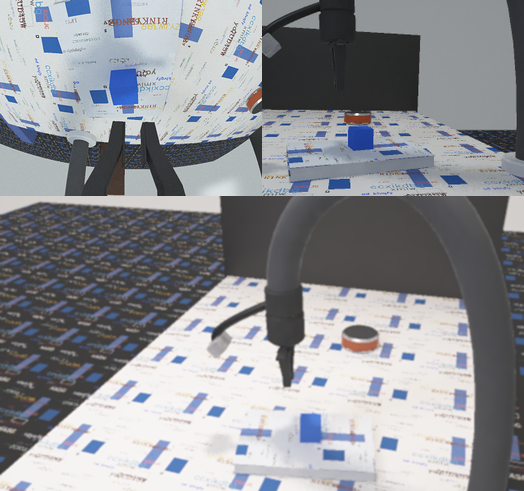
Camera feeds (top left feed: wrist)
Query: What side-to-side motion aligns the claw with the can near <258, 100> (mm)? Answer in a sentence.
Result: The left/right gap between the gripper fingers and the can near <258, 100> measures 338 millimeters to the right.
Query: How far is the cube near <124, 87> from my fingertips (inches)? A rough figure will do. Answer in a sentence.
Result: Measured at the fingertips, my distance to the cube near <124, 87> is 3 inches.
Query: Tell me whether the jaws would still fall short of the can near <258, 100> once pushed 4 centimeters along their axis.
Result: yes
